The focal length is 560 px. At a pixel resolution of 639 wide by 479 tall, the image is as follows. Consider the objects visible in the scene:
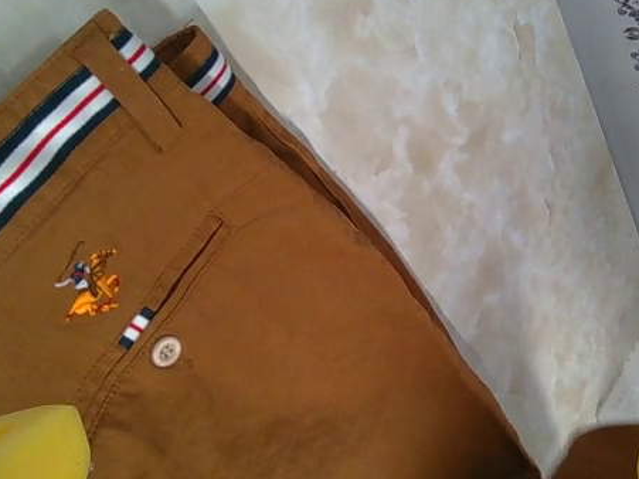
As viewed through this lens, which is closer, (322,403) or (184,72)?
(184,72)

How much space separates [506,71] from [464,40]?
5.6 cm

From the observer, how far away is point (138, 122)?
22.8 centimetres

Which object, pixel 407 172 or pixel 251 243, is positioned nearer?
pixel 251 243

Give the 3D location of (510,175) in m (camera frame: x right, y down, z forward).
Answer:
(0.161, -0.054, 0.459)

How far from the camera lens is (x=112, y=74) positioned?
0.22 m

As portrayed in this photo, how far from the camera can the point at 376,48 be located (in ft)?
1.16

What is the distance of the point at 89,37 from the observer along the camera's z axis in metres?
0.21

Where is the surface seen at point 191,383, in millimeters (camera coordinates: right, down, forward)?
(-62, 70, 276)

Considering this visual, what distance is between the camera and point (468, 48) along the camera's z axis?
0.40 meters

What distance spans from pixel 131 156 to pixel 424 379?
0.23 metres

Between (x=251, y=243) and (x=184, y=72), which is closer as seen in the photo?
(x=184, y=72)

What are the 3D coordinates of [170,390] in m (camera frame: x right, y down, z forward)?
(-0.070, 0.072, 0.270)

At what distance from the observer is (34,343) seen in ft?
0.73

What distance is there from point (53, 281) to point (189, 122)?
84 mm

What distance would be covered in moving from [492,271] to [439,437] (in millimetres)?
153

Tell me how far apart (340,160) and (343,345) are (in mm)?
113

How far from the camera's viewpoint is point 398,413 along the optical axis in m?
0.36

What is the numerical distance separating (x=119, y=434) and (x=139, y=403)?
0.01 m

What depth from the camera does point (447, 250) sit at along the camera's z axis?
0.42 meters

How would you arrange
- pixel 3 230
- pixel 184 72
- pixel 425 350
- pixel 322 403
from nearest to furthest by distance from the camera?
pixel 3 230
pixel 184 72
pixel 322 403
pixel 425 350

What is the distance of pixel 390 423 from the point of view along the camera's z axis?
0.35 metres

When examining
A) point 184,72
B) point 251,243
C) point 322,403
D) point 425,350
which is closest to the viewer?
point 184,72
